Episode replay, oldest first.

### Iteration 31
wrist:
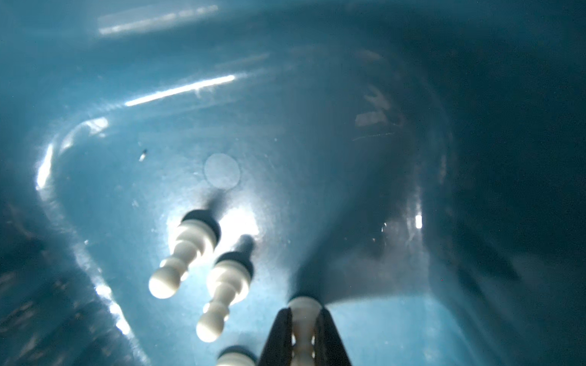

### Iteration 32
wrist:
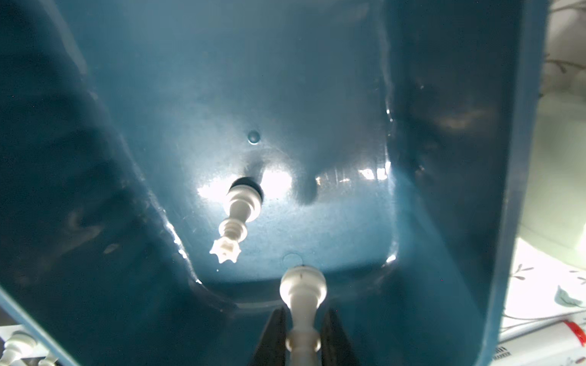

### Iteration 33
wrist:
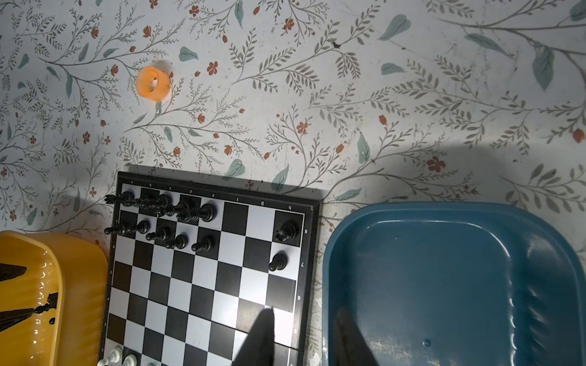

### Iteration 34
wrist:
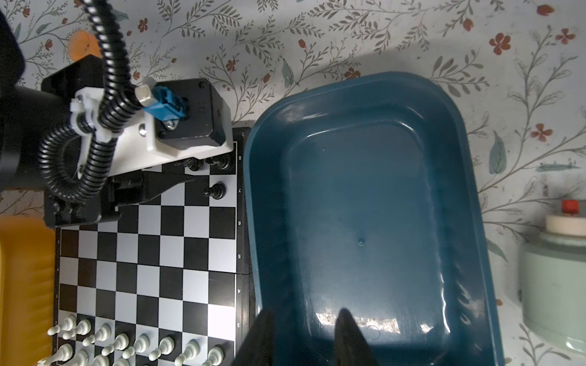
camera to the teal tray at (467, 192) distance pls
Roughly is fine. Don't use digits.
one hundred sixty-two millimetres
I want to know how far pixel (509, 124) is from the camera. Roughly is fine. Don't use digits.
two hundred eight millimetres
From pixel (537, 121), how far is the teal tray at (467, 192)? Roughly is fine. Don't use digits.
one hundred eleven millimetres
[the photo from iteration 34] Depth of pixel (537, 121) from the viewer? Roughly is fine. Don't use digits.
two hundred two millimetres
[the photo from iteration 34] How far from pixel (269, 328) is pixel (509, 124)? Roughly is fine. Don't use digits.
two hundred forty-six millimetres
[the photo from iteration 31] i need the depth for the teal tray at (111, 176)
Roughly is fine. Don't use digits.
eighty-nine millimetres
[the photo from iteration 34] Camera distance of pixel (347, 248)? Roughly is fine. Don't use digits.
two hundred forty-six millimetres
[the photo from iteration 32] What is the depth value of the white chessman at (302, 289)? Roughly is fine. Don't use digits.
one hundred four millimetres
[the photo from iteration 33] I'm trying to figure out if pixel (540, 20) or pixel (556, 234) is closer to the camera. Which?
pixel (556, 234)
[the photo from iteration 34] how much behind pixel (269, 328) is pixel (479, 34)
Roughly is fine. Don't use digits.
one hundred twenty-nine millimetres
